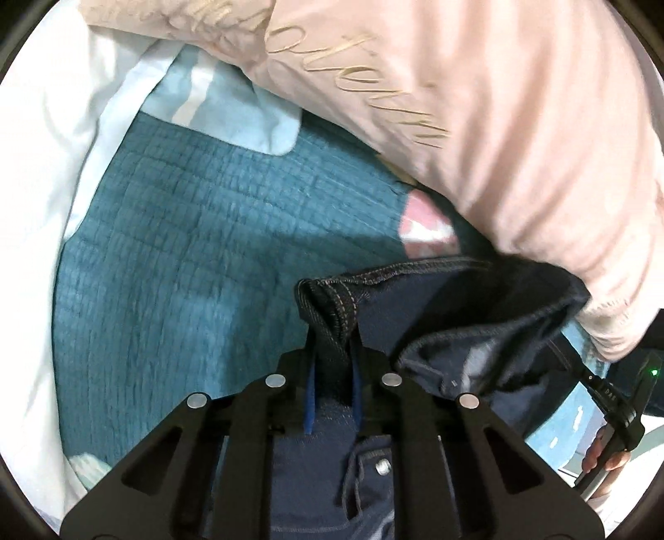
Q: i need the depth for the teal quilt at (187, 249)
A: The teal quilt at (187, 249) sits about 5.5 inches away.
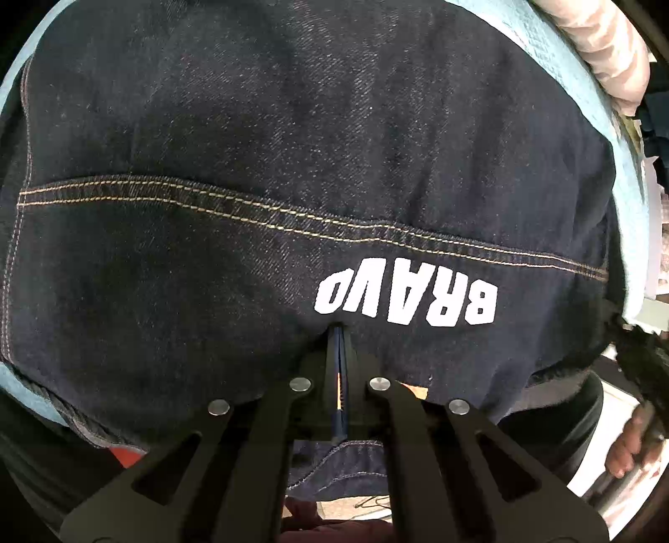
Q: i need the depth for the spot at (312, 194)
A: The spot at (312, 194) sits about 4.0 inches away.
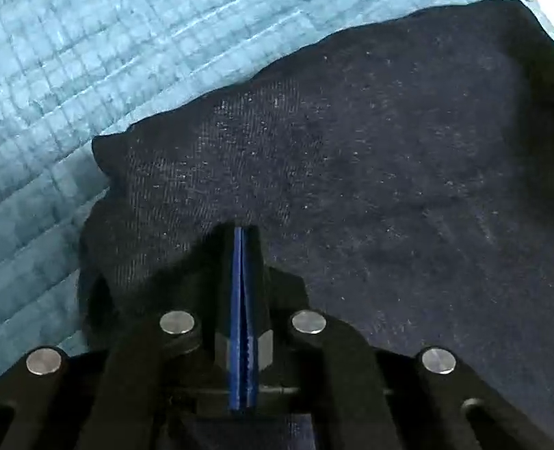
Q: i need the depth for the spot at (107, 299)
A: The spot at (107, 299) sits about 4.9 inches away.
